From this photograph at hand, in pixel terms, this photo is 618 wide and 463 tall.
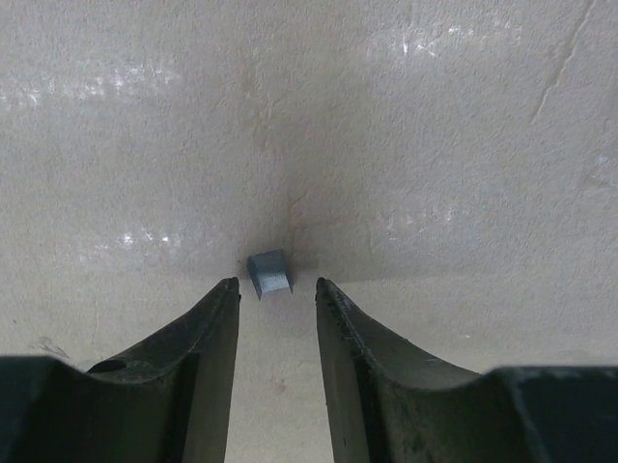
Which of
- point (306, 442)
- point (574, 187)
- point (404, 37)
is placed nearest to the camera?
point (404, 37)

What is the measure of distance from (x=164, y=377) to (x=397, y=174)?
100mm

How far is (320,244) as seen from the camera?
0.150 m

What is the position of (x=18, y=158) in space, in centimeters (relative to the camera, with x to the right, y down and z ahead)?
(-9.8, -2.5, 13.4)

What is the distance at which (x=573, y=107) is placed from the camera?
0.427ft

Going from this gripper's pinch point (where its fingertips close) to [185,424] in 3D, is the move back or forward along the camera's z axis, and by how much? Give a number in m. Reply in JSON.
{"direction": "back", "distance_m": 0.082}

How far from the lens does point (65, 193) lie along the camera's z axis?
0.140 meters

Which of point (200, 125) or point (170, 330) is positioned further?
point (200, 125)

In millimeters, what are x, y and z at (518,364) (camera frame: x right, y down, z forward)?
(85, 54, 175)

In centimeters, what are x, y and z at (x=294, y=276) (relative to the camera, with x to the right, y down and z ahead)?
(-0.6, 1.7, 15.5)

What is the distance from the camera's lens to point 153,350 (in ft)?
0.265

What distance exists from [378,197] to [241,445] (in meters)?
0.139

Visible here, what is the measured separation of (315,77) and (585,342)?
14.6 cm

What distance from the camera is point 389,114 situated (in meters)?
0.130

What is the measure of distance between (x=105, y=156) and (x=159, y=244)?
0.117 ft

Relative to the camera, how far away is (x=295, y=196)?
14.1cm

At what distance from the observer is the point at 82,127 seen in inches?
5.12

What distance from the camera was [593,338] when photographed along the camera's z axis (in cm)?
16.9

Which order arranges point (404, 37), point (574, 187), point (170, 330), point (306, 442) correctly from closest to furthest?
point (170, 330) < point (404, 37) < point (574, 187) < point (306, 442)

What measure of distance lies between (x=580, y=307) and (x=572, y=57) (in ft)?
0.298

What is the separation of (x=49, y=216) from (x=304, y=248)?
9.3cm

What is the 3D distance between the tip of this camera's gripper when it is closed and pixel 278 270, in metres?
0.015

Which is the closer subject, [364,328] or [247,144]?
[364,328]

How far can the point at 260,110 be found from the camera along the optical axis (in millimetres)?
129

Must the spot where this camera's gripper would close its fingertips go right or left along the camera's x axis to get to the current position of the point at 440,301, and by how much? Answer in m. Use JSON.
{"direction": "right", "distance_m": 0.062}

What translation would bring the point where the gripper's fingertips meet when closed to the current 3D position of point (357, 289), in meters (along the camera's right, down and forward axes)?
(0.030, -0.006, 0.011)
